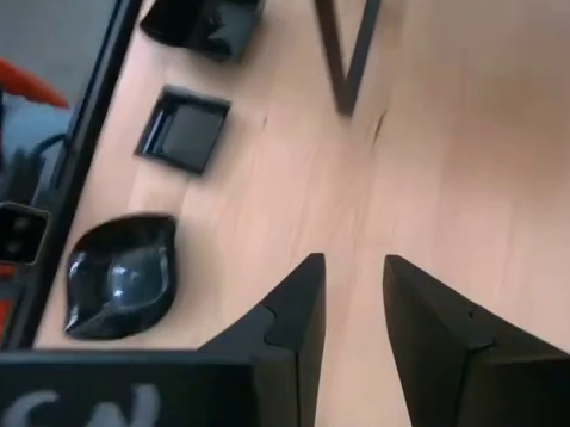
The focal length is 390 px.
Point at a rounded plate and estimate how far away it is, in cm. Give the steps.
Position in the image: (119, 274)
Opposite edges: (120, 217), (120, 338)
Apparent size = 338 - 217 = 121 px
Actual size ≈ 8.4 cm
Depth = focal length × actual size / apparent size = 390 × 8.4 / 121 = 27.1 cm
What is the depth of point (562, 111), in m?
0.265
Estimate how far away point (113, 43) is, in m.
0.338
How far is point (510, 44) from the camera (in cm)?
28.0
